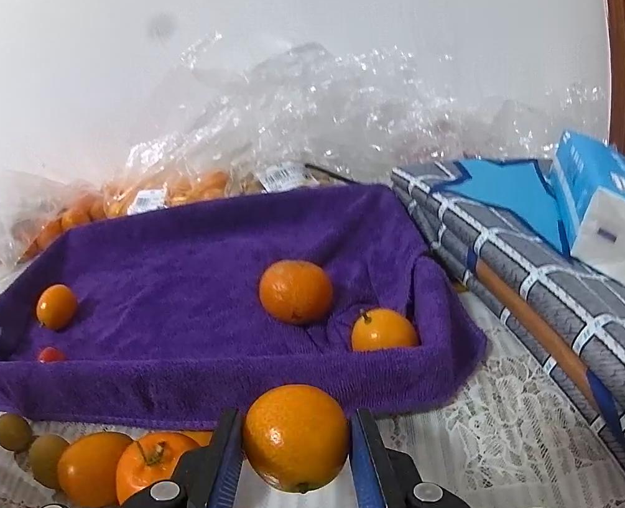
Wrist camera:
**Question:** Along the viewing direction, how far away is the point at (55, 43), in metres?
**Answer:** 0.401 metres.

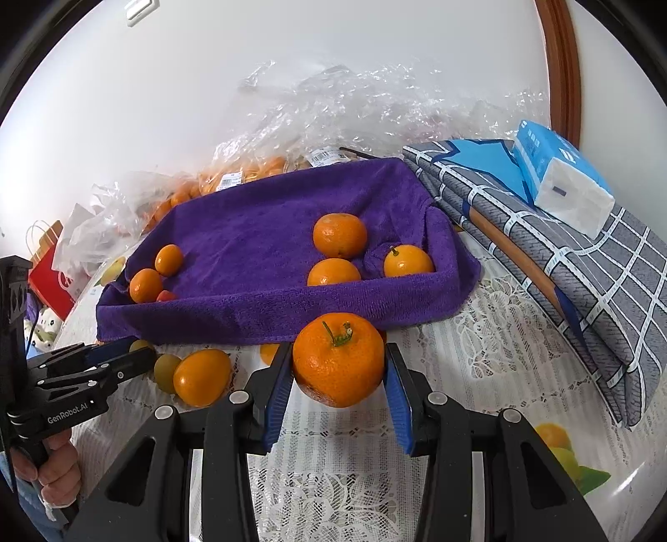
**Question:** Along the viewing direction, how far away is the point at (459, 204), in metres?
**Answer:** 0.200 metres.

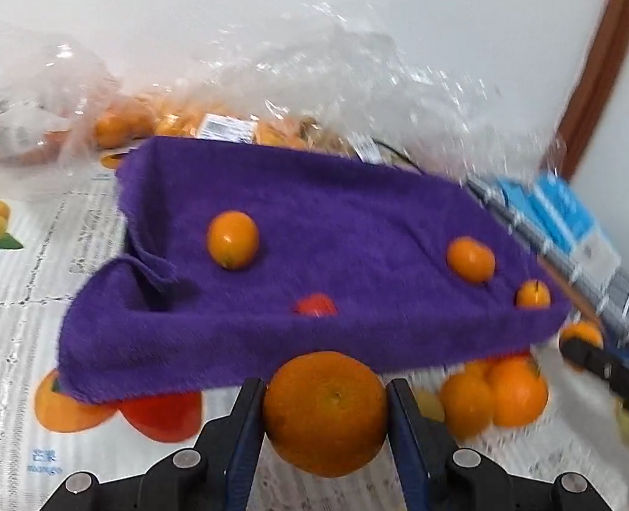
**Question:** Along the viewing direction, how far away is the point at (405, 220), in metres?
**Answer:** 0.343 metres.

